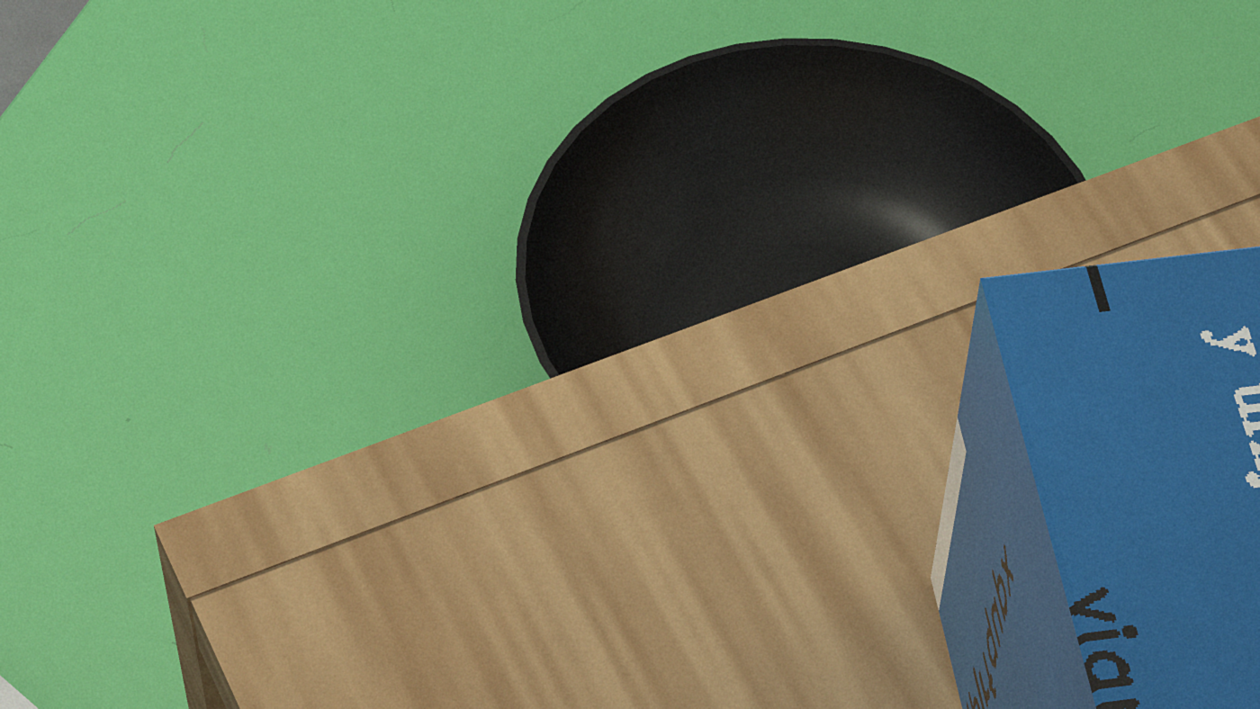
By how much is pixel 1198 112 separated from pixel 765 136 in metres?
0.15

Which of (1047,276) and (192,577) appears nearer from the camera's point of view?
(1047,276)

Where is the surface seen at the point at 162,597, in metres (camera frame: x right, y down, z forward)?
(-0.140, 0.073, 0.984)

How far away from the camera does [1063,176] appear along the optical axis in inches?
40.71

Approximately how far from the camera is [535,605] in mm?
502

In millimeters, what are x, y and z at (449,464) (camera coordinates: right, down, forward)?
(-28, 17, 516)

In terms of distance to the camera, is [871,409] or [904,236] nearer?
[871,409]

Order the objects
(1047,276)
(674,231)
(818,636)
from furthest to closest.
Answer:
1. (674,231)
2. (818,636)
3. (1047,276)

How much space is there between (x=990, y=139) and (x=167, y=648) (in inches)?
12.13

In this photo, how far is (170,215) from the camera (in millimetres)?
1069

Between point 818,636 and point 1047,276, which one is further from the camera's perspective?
point 818,636

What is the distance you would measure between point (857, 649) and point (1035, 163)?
0.56m

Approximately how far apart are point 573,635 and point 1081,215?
11.7 cm

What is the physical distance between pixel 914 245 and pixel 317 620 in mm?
120

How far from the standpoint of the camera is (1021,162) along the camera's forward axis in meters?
1.05

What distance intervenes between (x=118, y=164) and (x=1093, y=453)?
69.9cm

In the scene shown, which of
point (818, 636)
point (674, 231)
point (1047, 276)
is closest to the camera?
point (1047, 276)

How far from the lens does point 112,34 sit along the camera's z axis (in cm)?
111.5

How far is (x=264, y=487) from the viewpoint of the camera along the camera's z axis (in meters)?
0.51

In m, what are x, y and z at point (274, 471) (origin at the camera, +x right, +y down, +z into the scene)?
(-0.110, 0.036, 1.011)

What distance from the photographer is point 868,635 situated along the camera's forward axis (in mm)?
499

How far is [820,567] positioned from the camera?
506 mm

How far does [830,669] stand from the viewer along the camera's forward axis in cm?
49.6
